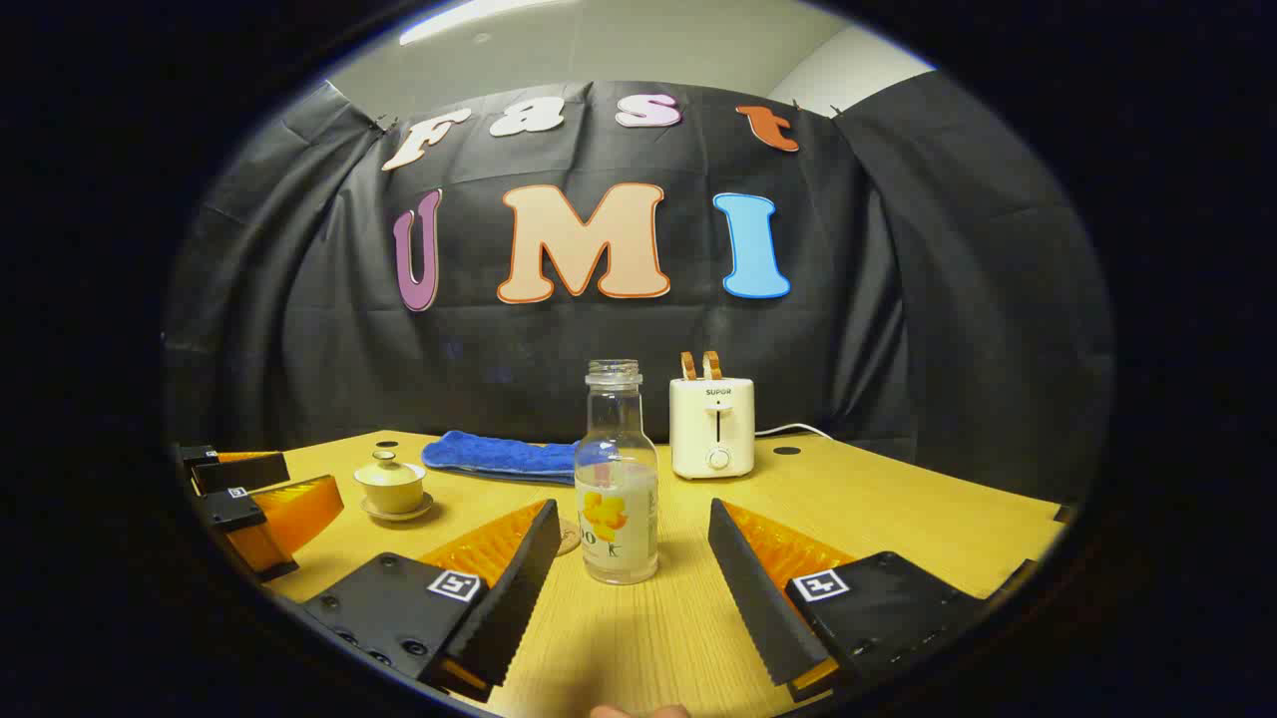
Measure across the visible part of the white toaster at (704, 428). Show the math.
Real size ≈ 13.4 cm
Edges: (669, 428), (754, 428)
Size in pixels = 754 − 669 = 85 px
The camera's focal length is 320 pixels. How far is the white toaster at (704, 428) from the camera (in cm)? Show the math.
Depth = focal length × real size / size in pixels = 320 × 13.4 / 85 = 50.4 cm
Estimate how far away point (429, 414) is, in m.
0.68
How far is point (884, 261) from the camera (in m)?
0.66
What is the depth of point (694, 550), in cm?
26.7
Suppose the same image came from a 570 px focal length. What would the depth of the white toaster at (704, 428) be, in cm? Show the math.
Depth = focal length × real size / size in pixels = 570 × 13.4 / 85 = 89.9 cm
